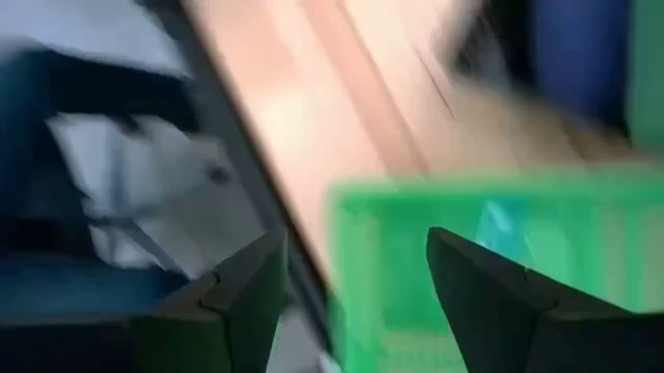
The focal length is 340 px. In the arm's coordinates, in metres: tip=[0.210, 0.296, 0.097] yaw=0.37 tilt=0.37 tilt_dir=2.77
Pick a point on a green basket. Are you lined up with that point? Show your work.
Green basket: at (584, 217)
Where the gripper would land: (395, 196)
Error right in the image ≈ 0.107 m
Error up in the image ≈ -0.007 m
Image right, in the arm's axes = (cos(yaw), sin(yaw)) = (cos(0.37), sin(0.37)) = (0.932, 0.362)
Image up, in the arm's axes = (-sin(yaw), cos(yaw)) = (-0.362, 0.932)
Move = error right × image right + error up × image up = 0.107 × (0.932, 0.362) + (-0.007) × (-0.362, 0.932) = (0.102, 0.032) m
New position = tip + move = (0.210, 0.296) + (0.102, 0.032) = (0.312, 0.328) m
Length of the move = √(0.102² + 0.032²) = 0.107 m
Lined up (within 0.02 m)? 0.107 ≥ 0.02, so no
